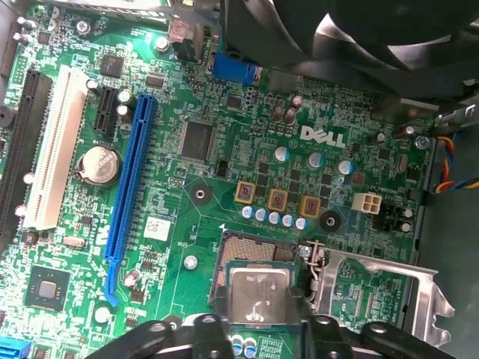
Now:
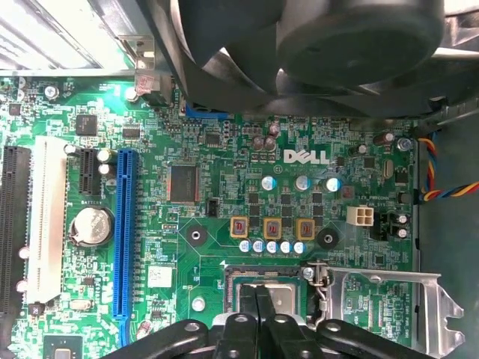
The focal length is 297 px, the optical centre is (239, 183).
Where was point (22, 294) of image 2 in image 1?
[19, 219]
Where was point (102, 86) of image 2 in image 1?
[134, 30]
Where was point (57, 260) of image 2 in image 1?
[59, 193]
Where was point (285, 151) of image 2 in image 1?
[303, 127]
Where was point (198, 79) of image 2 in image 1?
[239, 17]
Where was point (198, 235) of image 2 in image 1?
[203, 194]
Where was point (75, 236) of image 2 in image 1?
[82, 172]
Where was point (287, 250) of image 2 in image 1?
[289, 224]
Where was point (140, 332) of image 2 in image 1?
[127, 278]
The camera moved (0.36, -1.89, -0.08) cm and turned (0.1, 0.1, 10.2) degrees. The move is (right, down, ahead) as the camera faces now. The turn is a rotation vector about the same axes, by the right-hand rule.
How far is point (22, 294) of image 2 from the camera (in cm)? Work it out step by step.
In image 1: (19, 219)
Lens distortion: small
With the camera's turn undone = (19, 219) rotated by (-0.1, -0.1, -10.2) degrees = (28, 258)
Disparity in y = 258 − 294 = -36 px
Pixels from centre = 258 − 183 = 75 px
Depth = (focal length × move down − pixels from centre × move ahead) ÷ disparity = (297 × (-1.89) − 75 × (-0.08)) ÷ (-36) = (-561.33 − (-6)) ÷ (-36) = -555.33 ÷ (-36) = 15.4 cm
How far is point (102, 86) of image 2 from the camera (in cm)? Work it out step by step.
In image 1: (134, 30)
Lens distortion: small
With the camera's turn undone = (134, 30) rotated by (-0.1, -0.1, -10.2) degrees = (108, 52)
Disparity in y = 52 − 86 = -34 px
Pixels from centre = 52 − 183 = -131 px
Depth = (focal length × move down − pixels from centre × move ahead) ÷ disparity = (297 × (-1.89) − (-131) × (-0.08)) ÷ (-34) = (-561.33 − 10.48) ÷ (-34) = -571.81 ÷ (-34) = 16.8 cm
